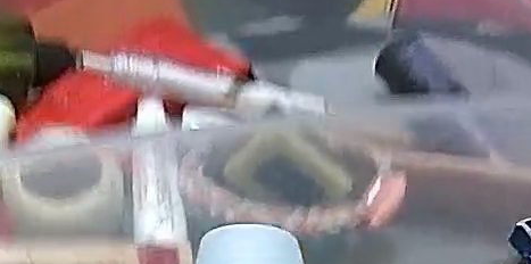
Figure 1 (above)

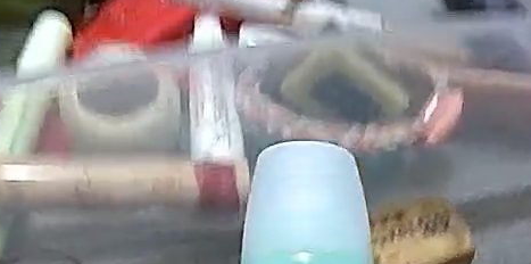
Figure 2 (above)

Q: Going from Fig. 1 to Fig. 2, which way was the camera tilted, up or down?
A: down
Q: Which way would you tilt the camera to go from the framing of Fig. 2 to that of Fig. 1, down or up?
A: up
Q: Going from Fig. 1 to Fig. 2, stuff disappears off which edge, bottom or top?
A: top
